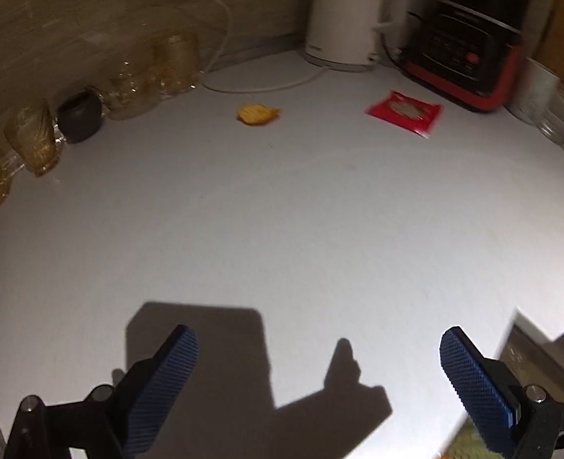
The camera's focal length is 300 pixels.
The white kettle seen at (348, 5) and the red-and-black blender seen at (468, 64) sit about twenty-three centimetres from each other.
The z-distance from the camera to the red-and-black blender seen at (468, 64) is thirty-nine centimetres.
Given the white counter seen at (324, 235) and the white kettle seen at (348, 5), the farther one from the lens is the white kettle.
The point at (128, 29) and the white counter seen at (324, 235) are forty-three centimetres apart.
